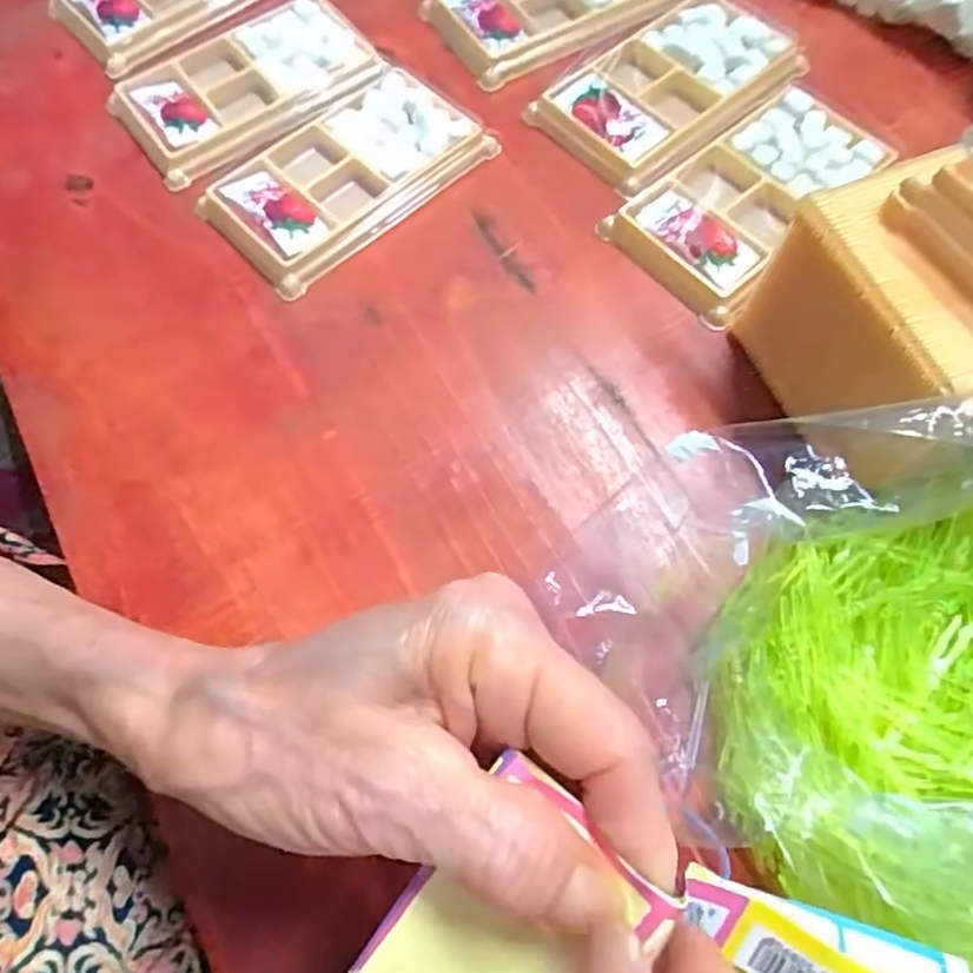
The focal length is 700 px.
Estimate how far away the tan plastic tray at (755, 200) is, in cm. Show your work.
Endpoints: (654, 281), (829, 107)
Actual span ≈ 12.0 cm
Span in the image = √((829 − 654)² + (281 − 107)²) = 247 px
Depth = focal length × actual span ÷ span in the image = 700 × 12.0 ÷ 247 = 34.0 cm
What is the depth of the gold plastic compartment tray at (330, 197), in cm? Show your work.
Endpoints: (239, 253), (449, 101)
Actual span ≈ 13.1 cm
Span in the image = √((449 − 239)² + (253 − 101)²) = 259 px
Depth = focal length × actual span ÷ span in the image = 700 × 13.1 ÷ 259 = 35.4 cm
